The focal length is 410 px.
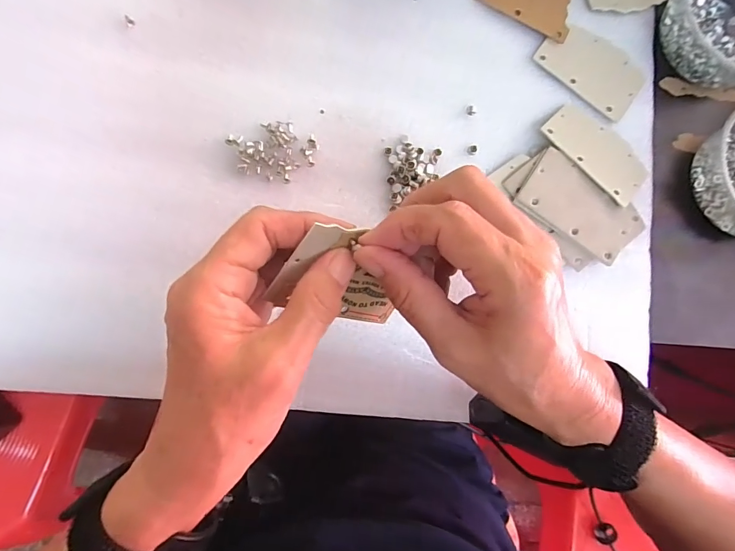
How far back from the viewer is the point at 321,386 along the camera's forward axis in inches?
10.92

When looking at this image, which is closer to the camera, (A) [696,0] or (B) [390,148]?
(B) [390,148]

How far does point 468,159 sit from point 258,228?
7.29 inches

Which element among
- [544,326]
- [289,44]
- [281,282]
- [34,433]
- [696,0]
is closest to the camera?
[544,326]

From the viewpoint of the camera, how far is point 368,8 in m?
0.318

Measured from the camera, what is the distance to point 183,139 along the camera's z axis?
281mm

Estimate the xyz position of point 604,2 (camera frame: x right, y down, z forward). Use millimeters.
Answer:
(194, -224, 338)

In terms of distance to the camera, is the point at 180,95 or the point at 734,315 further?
the point at 734,315

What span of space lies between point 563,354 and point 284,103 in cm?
24.3

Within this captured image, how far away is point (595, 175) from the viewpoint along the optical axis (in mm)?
304

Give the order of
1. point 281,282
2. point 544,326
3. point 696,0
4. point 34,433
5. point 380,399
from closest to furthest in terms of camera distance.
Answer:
1. point 544,326
2. point 281,282
3. point 380,399
4. point 696,0
5. point 34,433

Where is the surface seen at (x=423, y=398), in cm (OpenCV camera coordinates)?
(3.8, 8.3, 27.8)

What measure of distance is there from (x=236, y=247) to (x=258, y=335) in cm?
3.9

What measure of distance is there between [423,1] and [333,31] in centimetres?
7.5

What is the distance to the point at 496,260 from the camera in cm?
16.3

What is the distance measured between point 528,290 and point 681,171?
283 mm

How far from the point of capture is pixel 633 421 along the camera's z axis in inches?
7.64

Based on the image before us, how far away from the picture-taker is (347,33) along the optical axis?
12.39 inches

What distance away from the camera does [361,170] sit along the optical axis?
0.294 m

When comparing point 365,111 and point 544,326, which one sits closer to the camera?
point 544,326

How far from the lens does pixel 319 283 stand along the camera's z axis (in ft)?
0.603

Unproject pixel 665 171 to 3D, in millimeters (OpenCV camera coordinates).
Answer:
(249, -87, 343)

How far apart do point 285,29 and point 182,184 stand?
141 millimetres
